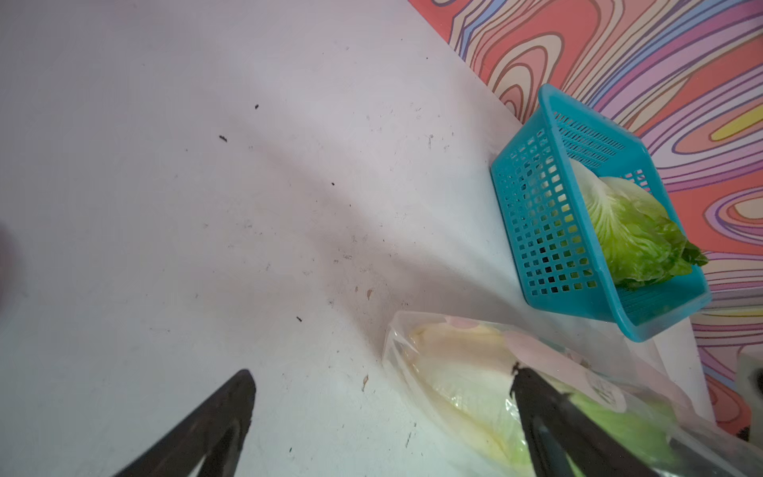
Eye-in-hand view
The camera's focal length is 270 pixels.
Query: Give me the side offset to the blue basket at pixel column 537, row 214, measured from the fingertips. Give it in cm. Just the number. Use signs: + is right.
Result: 17.8
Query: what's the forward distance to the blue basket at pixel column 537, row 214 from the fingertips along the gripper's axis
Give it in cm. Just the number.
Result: 22.3
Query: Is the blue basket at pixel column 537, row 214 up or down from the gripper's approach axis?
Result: down
